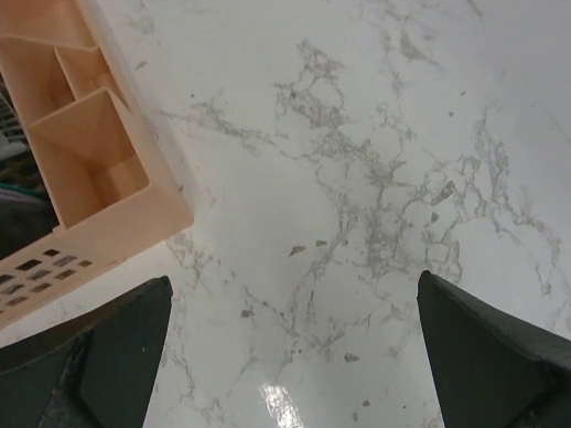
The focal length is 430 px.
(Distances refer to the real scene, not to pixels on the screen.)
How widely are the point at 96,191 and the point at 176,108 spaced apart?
0.330 feet

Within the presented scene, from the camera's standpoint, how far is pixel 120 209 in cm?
27.8

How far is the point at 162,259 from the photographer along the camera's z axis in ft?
1.153

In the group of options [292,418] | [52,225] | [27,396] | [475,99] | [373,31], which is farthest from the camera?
[373,31]

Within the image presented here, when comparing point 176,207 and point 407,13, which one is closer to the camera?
point 176,207

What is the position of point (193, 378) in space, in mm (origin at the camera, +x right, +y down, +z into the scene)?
(-69, 124, 322)

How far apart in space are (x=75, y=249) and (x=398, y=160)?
254mm

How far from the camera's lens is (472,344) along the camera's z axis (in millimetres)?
101

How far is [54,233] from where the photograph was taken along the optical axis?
27.0 centimetres

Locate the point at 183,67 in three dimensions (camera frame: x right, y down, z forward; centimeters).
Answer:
(-9.3, -13.3, 40.2)

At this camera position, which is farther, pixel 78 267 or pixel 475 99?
pixel 475 99

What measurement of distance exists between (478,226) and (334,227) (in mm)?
113

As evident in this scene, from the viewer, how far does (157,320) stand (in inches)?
5.28

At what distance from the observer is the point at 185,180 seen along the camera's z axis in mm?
370

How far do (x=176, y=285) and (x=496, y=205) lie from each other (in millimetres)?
261

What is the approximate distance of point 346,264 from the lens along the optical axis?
335 millimetres

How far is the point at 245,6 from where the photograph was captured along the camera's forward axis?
0.415m

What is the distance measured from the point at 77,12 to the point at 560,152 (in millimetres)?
428

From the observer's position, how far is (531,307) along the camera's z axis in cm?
31.2

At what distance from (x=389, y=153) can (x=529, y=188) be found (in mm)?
114

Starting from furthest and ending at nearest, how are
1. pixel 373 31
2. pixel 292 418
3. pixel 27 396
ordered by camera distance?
pixel 373 31, pixel 292 418, pixel 27 396

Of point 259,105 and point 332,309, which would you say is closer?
point 332,309

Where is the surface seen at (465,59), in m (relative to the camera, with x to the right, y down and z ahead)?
(0.157, -0.135, 0.376)
